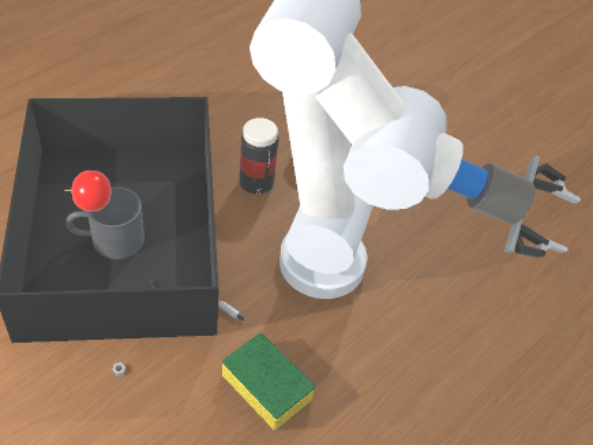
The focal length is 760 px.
(1) Under 200cm from the camera, the sponge seen at (x=267, y=380)?
Solution: yes
(2) Estimate depth: the surface at (x=575, y=331).
Solution: Looks like 119.9cm.
(3) What distance separates the jar seen at (x=258, y=156) from the camera?
Solution: Looks like 124.3cm.
(4) What's the spatial distance between the surface at (x=342, y=433) and the jar seen at (x=258, y=156)?
Solution: 46.1cm or so.
(5) Guess how far the mug seen at (x=115, y=236) is from the lens.
Solution: 115.5cm, roughly.
(6) How do the surface at (x=351, y=81) and the surface at (x=196, y=208) compare, which is closer to the camera?
Solution: The surface at (x=351, y=81), I think.
(7) Which is closest to the camera between the surface at (x=342, y=433) and the surface at (x=93, y=29)?
Solution: Should be the surface at (x=342, y=433).
